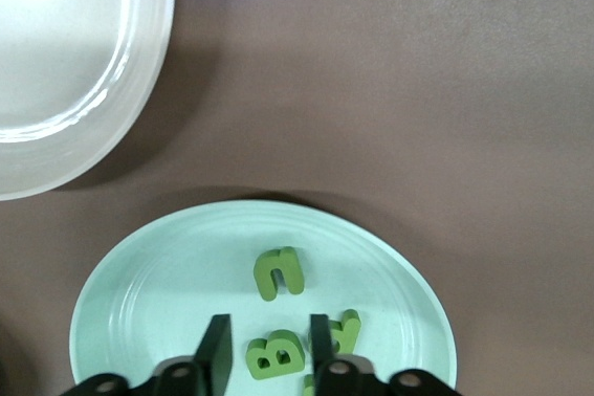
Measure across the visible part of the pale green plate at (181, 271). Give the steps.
Actual span ≈ 18.4 cm
Edge pixels: (72, 318), (445, 318)
Apparent span = 445 - 72 = 373 px
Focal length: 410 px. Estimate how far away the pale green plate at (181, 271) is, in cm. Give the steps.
Distance = focal length · actual span / apparent span = 410 · 18.4 / 373 = 20.2 cm
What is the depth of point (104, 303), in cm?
21.1
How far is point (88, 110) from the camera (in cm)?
18.4
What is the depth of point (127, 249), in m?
0.191
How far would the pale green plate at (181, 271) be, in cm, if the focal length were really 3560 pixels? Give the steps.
Distance = focal length · actual span / apparent span = 3560 · 18.4 / 373 = 175.6 cm
